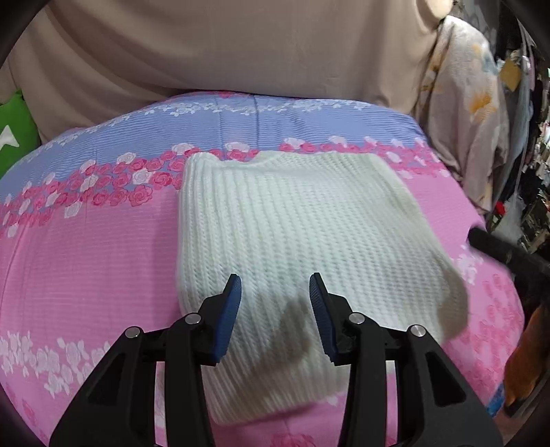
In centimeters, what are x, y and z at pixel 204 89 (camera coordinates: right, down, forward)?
(-18.4, -35.2, 45.4)

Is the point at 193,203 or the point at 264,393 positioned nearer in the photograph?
the point at 264,393

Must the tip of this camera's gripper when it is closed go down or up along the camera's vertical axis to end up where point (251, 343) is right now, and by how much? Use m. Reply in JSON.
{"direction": "down", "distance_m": 0.037}

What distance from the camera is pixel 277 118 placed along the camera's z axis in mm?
402

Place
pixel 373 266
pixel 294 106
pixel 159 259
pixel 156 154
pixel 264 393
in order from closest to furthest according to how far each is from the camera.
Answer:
pixel 264 393, pixel 373 266, pixel 159 259, pixel 156 154, pixel 294 106

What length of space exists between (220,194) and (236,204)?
0.019 metres

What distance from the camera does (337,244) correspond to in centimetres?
15.5

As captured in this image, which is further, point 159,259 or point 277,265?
point 159,259

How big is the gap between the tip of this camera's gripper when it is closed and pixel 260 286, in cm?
1.0

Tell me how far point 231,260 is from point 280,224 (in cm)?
4.7

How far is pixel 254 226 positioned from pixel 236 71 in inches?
17.48

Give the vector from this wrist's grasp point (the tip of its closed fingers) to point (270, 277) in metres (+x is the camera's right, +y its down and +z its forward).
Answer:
(-0.002, 0.000, 0.005)

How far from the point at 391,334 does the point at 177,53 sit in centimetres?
55.6

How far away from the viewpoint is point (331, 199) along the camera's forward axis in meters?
0.191

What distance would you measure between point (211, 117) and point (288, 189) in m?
0.297

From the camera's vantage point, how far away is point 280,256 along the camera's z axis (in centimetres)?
14.5

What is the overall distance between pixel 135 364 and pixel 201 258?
9.5 cm

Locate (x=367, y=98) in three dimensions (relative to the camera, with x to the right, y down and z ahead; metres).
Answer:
(0.261, -0.352, 0.478)

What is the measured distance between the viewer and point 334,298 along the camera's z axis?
92mm

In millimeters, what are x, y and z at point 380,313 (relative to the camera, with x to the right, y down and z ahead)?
(73, 61, 123)

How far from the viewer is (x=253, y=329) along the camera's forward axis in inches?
4.61

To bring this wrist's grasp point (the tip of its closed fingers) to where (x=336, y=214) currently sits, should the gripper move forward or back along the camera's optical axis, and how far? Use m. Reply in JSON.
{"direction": "forward", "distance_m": 0.047}

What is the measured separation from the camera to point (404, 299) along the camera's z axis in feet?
0.419

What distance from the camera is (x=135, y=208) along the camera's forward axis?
234mm

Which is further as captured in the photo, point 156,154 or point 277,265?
point 156,154

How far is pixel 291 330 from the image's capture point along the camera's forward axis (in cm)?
11.7

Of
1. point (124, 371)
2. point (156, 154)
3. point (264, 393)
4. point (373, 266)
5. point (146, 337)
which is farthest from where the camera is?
point (156, 154)
